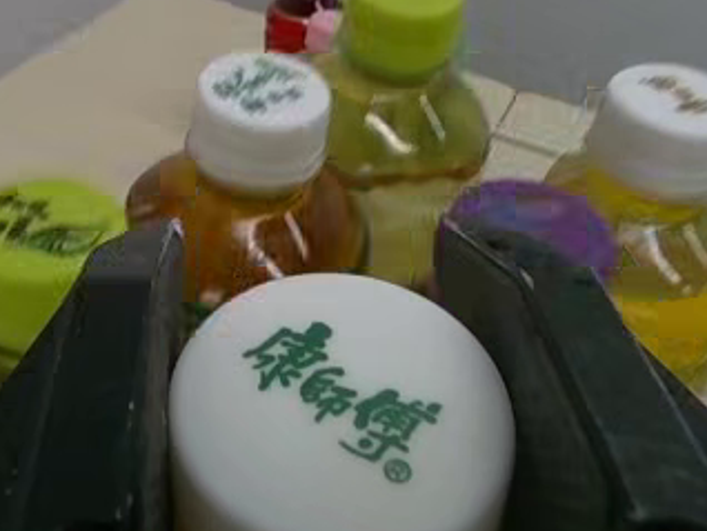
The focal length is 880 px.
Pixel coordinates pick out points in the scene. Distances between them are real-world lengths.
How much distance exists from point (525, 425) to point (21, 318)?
0.308 feet

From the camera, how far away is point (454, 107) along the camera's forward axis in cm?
23.5

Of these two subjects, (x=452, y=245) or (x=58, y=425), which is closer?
(x=58, y=425)

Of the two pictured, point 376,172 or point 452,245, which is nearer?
point 452,245

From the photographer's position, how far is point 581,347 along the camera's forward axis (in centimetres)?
7.3

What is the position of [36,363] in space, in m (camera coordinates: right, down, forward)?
(-0.025, 0.008, 0.067)

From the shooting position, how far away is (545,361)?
0.07 m

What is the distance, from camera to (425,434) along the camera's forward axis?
0.08 m

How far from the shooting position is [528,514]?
0.08 m

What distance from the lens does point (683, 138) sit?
186 mm

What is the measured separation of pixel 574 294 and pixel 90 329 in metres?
0.04

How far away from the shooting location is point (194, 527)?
0.246 feet

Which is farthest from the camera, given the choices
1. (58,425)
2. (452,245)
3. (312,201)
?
(312,201)

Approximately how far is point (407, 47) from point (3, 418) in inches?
6.41

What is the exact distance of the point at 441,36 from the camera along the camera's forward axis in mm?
211

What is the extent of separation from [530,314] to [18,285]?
9.0 centimetres

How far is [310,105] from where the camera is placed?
0.567 feet

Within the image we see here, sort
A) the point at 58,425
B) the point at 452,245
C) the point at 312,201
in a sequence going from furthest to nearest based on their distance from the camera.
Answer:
the point at 312,201
the point at 452,245
the point at 58,425

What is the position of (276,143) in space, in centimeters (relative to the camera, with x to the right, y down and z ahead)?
(-1.5, -2.4, 16.7)

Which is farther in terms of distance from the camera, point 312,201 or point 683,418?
point 312,201

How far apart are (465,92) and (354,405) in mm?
177

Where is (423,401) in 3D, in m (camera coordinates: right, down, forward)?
(0.006, 0.011, 0.078)
